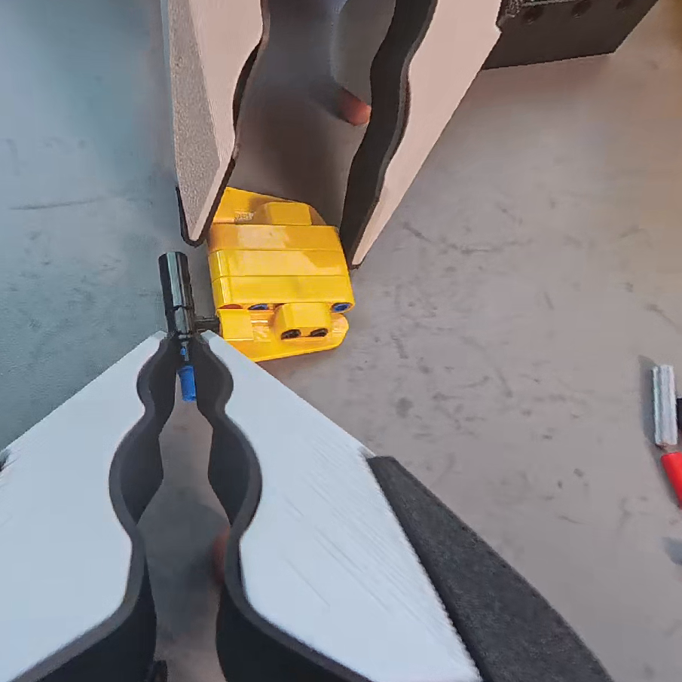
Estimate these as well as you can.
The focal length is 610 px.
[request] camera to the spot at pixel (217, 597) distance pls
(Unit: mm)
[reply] about 136 millimetres
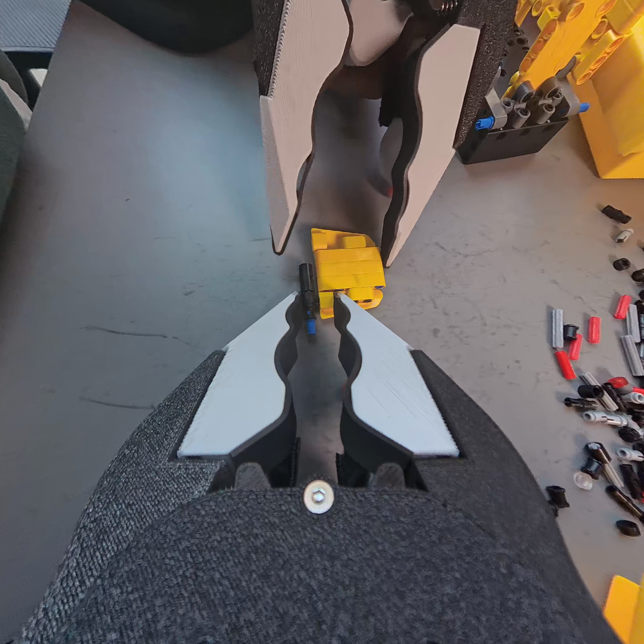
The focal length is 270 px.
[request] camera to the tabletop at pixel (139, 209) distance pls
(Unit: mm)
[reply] about 163 millimetres
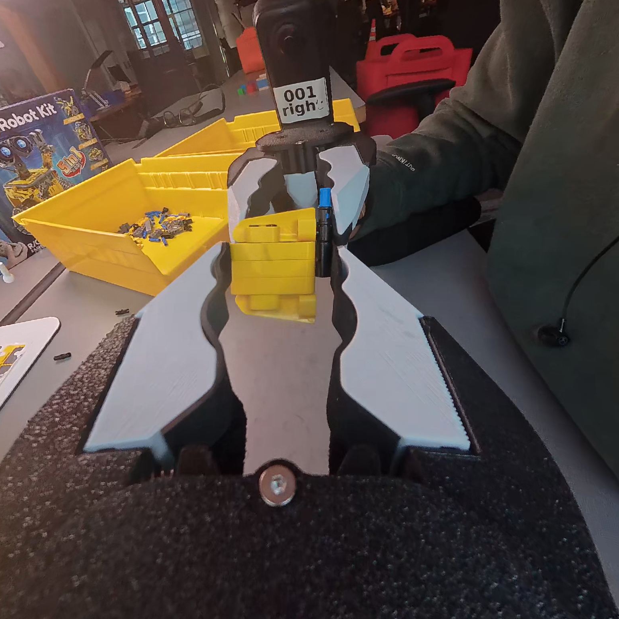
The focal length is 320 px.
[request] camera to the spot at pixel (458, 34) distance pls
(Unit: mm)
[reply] about 1003 millimetres
